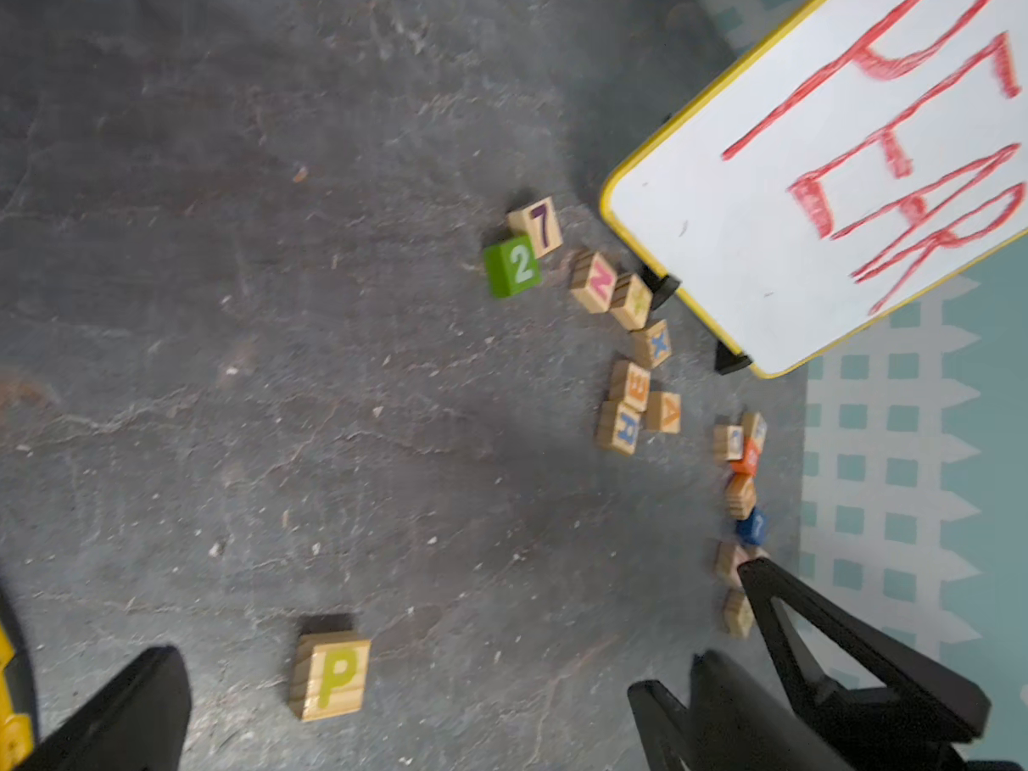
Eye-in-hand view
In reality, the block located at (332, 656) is 0.033 meters wide.
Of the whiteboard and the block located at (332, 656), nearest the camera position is the block.
